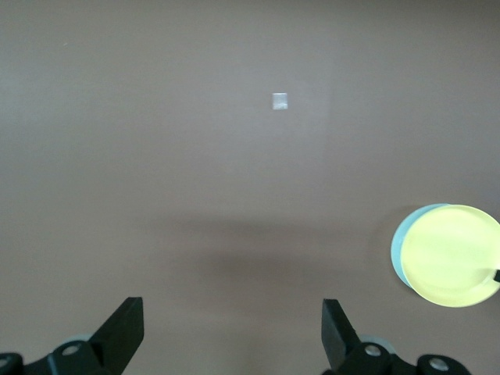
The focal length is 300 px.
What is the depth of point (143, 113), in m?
0.57
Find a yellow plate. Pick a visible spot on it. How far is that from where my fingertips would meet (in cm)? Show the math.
Where the fingertips would meet: pixel (233, 305), depth ≈ 16.4 cm
Yellow plate: pixel (450, 249), depth ≈ 54.6 cm
Forward = object depth − fingertip depth = 54.6 − 16.4 = 38.2 cm
Right of the fingertips ≈ 37.1 cm
Down from the fingertips ≈ 4.5 cm
Straight-line distance = √(forward² + right² + down²) = √(38.2² + 37.1² + 4.5²) = 53.4 cm
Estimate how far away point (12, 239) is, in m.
0.61
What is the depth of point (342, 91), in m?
0.54
